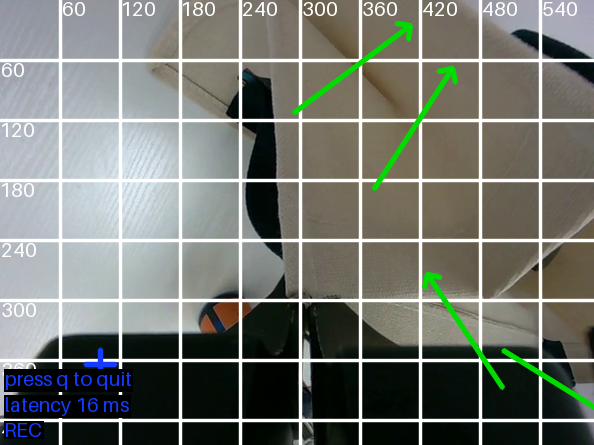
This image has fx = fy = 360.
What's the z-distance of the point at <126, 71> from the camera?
approximately 21.7 centimetres
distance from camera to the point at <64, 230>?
approximately 24.5 centimetres
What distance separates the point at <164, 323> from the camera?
approximately 34.2 centimetres
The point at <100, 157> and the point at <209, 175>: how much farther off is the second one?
approximately 5.3 centimetres
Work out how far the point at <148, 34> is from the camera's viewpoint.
approximately 21.2 centimetres
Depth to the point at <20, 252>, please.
approximately 23.7 centimetres
